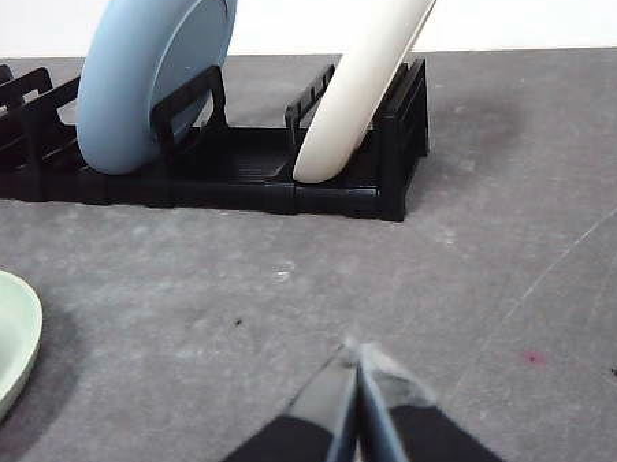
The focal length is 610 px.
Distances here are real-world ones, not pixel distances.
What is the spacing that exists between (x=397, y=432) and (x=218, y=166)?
448 mm

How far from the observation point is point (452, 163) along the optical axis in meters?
0.486

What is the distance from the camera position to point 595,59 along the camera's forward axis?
0.649m

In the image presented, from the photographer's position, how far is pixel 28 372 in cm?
31.2

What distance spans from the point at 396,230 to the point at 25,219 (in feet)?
0.935

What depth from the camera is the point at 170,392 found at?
30.9 centimetres

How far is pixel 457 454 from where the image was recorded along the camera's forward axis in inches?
3.29

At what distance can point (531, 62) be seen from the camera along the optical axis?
2.195 feet

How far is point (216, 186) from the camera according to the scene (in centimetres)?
46.1

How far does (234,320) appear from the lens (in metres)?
0.351

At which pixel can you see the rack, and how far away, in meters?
(185, 168), 0.496 meters

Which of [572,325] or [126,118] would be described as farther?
[126,118]

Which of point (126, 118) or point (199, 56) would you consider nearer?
point (126, 118)

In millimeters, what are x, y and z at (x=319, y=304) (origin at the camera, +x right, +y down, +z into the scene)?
(6, 42, 353)

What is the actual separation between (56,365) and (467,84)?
0.473 metres

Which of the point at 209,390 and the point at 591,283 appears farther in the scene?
the point at 591,283

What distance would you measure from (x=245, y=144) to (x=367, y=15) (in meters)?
0.223

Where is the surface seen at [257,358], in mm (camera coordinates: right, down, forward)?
(-26, 66, 321)
